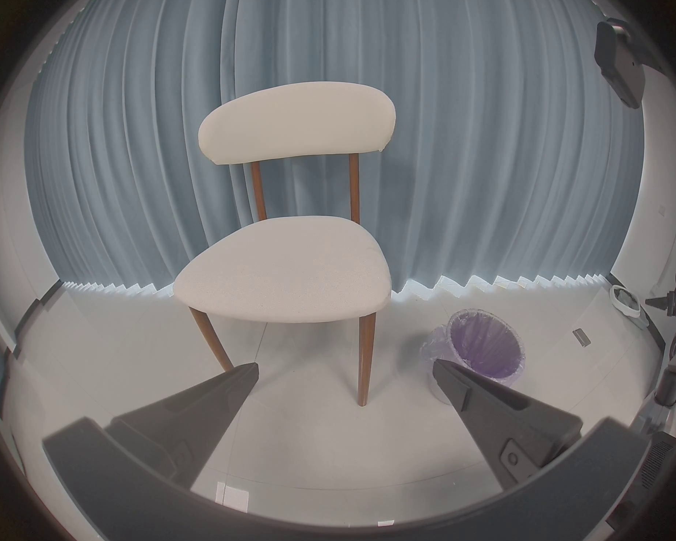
> farther from camera: the spot at pixel x=183, y=384 or the spot at pixel x=274, y=314?
the spot at pixel x=183, y=384
> How far would I have to move to get from the spot at pixel x=231, y=286 to the spot at pixel x=183, y=384 in a straight line? Measure in centimeters. Roughly is fine. Say it as you would aloud.
sixty centimetres
> How far is the spot at pixel x=397, y=270 from the spot at pixel x=327, y=184? Measure in centimeters. Roughly is fine. Say it as you would aloud.
forty-six centimetres
> Tell me: the spot at pixel x=515, y=256 or the spot at pixel x=327, y=184, which is nearer the camera?
the spot at pixel x=327, y=184
> what depth is the spot at pixel x=325, y=388 at
Measure in centimeters. Roughly is fine. Say it as you would aloud.
fifty-four centimetres
> I want to know how far the spot at pixel x=397, y=270 is from the camera. Measure in centimeters. Roughly is fine. Say it as you would aloud.
eighty-one centimetres
